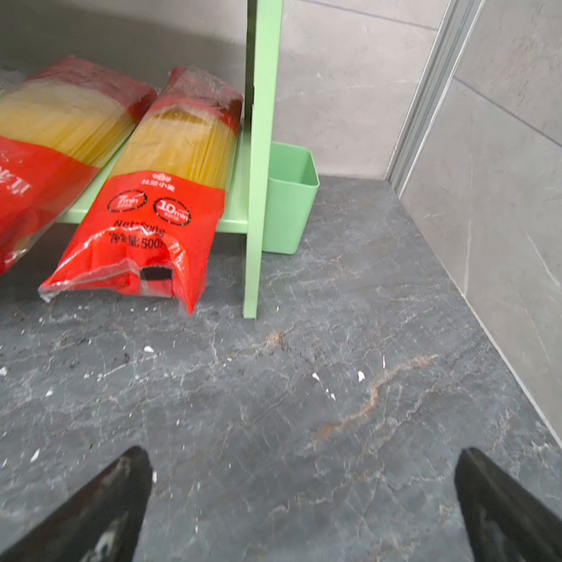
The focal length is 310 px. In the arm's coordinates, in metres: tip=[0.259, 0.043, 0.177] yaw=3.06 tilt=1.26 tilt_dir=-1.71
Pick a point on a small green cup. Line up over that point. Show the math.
Small green cup: at (289, 195)
Where the gripper would land: (254, 549)
Offset right in the picture ≈ 0.001 m
Offset up in the picture ≈ 0.273 m
Picture right, in the arm's axes = (cos(yaw), sin(yaw)) = (cos(3.06), sin(3.06)) = (-0.997, 0.082)
Picture up, in the arm's axes = (-sin(yaw), cos(yaw)) = (-0.082, -0.997)
Move = offset right * picture right + offset up * picture up = 0.001 * (-0.997, 0.082) + 0.273 * (-0.082, -0.997) = (-0.023, -0.272) m
Goal = tip + move = (0.259, 0.043) + (-0.023, -0.272) = (0.236, -0.229) m
Length of the move = sqrt((-0.023)^2 + (-0.272)^2) = 0.273 m
Lined up before the move (within 0.02 m)? 0.273 >= 0.02, so no
